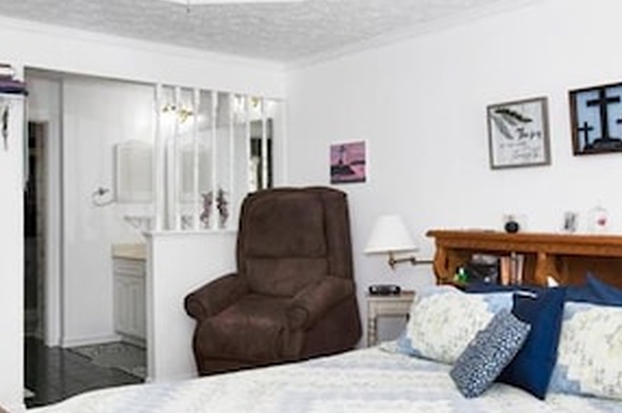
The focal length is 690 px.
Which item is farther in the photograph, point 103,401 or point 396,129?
point 396,129

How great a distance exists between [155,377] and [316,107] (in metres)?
2.30

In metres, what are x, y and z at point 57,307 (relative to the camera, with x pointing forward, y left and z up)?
(6.49, 2.40, -0.96)

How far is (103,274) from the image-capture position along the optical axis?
22.1 feet

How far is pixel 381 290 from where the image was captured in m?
4.41

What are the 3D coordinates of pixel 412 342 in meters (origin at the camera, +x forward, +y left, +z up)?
(3.18, -0.47, -0.63)

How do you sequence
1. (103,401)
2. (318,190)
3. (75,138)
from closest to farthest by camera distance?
(103,401) → (318,190) → (75,138)

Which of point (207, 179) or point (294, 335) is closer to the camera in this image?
point (294, 335)

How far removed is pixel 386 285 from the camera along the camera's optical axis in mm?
4547

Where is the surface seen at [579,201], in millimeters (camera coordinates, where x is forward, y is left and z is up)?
(3621, -1410, 26)

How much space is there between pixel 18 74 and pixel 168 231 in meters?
1.46

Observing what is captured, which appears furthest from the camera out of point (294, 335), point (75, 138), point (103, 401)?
point (75, 138)

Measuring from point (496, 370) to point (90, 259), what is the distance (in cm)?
498

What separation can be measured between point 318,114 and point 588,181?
7.29ft

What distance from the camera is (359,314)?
4.80 m

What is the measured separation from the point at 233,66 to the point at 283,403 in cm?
337

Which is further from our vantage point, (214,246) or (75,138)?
(75,138)

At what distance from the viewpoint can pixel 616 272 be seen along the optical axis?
3.43 m

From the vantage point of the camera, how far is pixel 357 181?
4.91 meters

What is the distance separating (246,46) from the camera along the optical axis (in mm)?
4963

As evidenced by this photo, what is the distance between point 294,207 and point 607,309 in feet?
8.51

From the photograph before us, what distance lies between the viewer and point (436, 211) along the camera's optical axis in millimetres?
4366

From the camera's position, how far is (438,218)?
171 inches
